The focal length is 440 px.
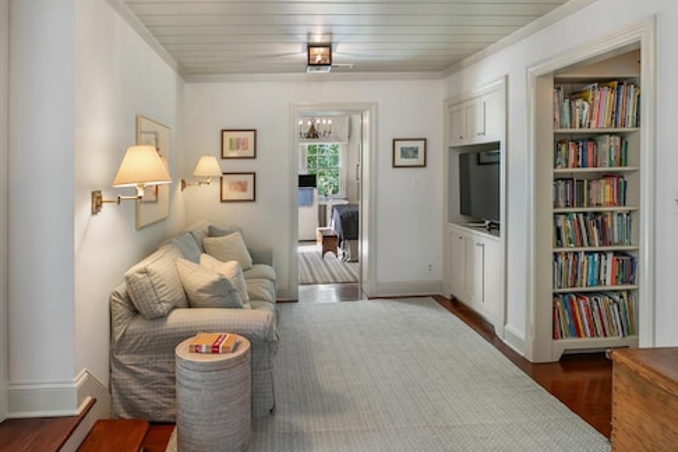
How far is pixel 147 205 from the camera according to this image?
3.14 m

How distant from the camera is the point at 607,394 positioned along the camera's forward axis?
2.97 m

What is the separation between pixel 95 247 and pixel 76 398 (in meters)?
0.72

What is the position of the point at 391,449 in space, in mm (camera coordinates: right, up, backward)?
(258, -1125, -2289)

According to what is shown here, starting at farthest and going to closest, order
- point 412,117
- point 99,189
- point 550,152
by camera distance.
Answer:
point 412,117
point 550,152
point 99,189

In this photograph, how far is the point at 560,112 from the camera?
335cm

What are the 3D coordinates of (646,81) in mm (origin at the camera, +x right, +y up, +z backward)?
(1525, 722, -2243)

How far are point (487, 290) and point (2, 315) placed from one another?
3594mm

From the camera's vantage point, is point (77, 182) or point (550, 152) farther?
point (550, 152)

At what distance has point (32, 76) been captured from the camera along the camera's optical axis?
194 centimetres

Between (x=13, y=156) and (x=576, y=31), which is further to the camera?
(x=576, y=31)

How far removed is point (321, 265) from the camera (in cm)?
676

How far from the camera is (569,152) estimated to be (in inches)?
134

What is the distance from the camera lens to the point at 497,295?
12.8 ft

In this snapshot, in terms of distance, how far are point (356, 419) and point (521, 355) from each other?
5.37 feet

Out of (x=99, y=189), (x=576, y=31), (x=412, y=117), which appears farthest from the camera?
(x=412, y=117)

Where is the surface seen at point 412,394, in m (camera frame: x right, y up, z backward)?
(0.46, -1.06, -2.87)

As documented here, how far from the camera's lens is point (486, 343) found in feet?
12.3

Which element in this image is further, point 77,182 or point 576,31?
point 576,31

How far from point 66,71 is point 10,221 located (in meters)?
0.74

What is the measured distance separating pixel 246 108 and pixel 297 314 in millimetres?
2251

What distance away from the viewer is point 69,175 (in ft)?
6.51

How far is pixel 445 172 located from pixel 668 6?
2819 mm
